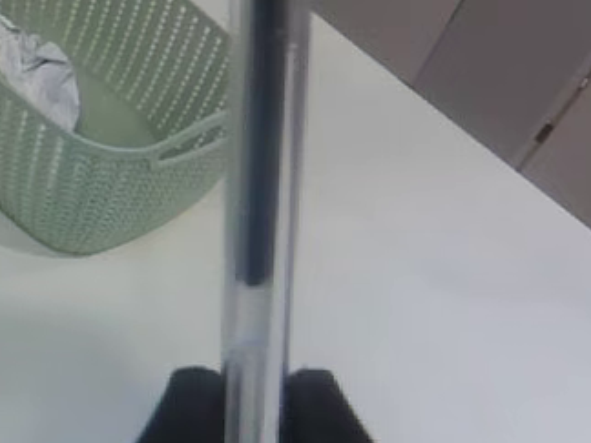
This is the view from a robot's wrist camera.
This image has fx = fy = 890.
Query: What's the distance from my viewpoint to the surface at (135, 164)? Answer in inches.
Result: Roughly 17.1in from the viewpoint.
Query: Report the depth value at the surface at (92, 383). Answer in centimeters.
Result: 42.9cm or so.
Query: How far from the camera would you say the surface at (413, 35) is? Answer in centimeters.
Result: I'd say 210.1cm.
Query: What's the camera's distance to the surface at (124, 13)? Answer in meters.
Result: I'd say 0.564m.
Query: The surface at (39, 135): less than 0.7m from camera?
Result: Yes
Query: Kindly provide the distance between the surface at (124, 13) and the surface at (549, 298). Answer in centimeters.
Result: Around 33.5cm.
